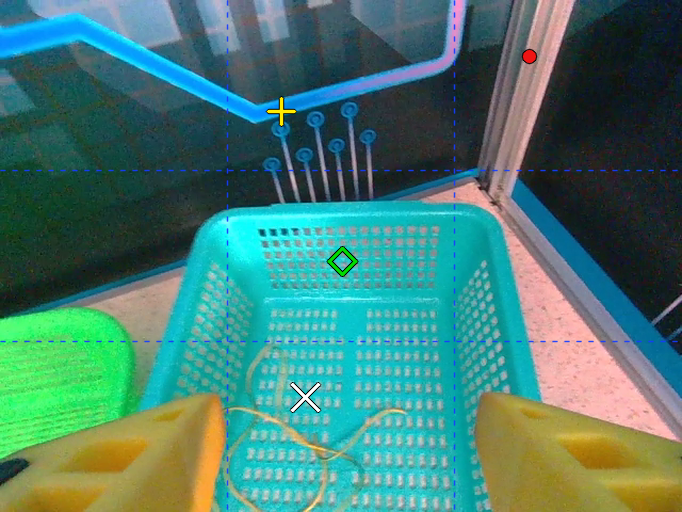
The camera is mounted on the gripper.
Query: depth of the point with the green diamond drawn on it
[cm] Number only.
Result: 40.8
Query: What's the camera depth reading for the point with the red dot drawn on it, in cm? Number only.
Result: 41.1
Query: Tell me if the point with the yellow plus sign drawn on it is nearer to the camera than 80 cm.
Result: yes
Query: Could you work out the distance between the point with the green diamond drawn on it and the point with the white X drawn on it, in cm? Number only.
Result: 13.1
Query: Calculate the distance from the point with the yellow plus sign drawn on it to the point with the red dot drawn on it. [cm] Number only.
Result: 25.2
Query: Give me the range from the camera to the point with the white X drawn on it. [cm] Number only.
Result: 37.7
